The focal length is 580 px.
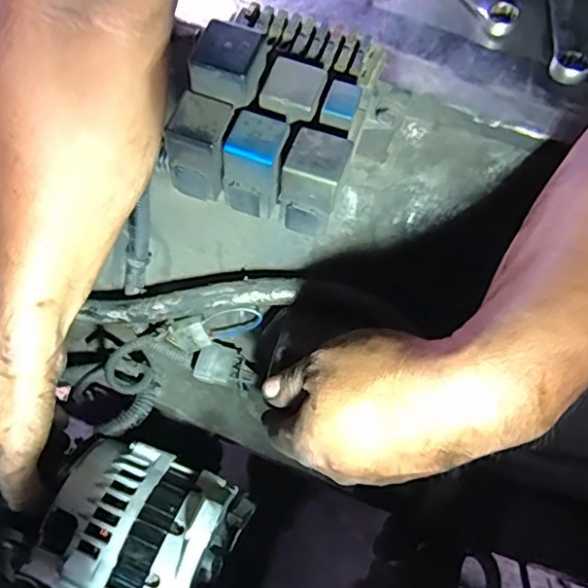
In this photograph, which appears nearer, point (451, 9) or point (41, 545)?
point (451, 9)

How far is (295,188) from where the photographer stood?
280 millimetres

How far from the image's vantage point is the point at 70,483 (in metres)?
0.43

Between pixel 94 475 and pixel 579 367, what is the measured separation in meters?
0.34

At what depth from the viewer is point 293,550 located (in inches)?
43.11

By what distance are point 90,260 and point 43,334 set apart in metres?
0.06

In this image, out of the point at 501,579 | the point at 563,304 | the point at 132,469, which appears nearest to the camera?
the point at 563,304

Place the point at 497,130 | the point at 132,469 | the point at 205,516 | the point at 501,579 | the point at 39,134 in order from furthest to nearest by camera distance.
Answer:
the point at 501,579 → the point at 132,469 → the point at 205,516 → the point at 497,130 → the point at 39,134

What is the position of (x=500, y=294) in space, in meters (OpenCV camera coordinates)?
(0.100, 0.001, 0.292)

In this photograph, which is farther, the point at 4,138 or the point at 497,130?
the point at 497,130

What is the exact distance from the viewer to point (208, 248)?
43.4 cm

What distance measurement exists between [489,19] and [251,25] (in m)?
0.16

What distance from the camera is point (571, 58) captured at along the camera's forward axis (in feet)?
1.12

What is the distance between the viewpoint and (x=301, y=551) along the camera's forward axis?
1.09 m

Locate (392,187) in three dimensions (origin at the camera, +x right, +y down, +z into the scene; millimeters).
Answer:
(64, -71, 389)

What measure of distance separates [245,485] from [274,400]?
1.691ft

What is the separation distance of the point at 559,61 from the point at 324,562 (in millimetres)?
979

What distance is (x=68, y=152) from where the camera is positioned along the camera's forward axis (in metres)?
0.32

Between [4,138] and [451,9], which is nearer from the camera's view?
[4,138]

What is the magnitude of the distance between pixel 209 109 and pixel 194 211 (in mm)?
146

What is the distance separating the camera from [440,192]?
0.38m

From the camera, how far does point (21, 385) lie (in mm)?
391

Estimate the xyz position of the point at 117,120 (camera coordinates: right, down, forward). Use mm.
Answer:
(-103, -101, 327)
